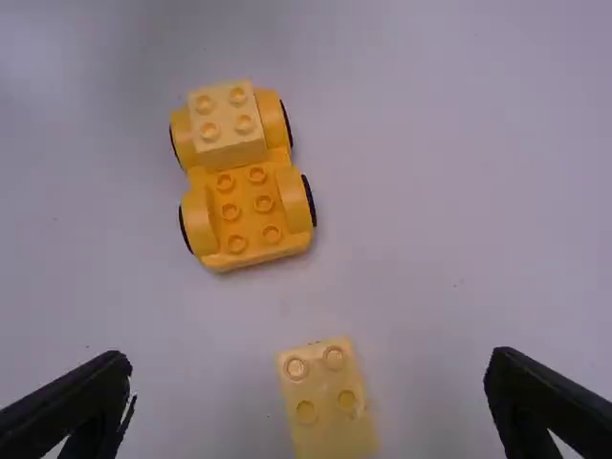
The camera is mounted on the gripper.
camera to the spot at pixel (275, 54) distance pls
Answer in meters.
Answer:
Roughly 0.239m
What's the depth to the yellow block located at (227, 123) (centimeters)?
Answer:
Roughly 17.4cm
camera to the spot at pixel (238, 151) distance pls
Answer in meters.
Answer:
Roughly 0.175m
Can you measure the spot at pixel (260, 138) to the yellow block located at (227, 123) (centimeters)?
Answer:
Roughly 1.8cm
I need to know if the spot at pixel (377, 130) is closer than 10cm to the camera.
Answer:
No
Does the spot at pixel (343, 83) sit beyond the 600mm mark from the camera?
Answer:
No
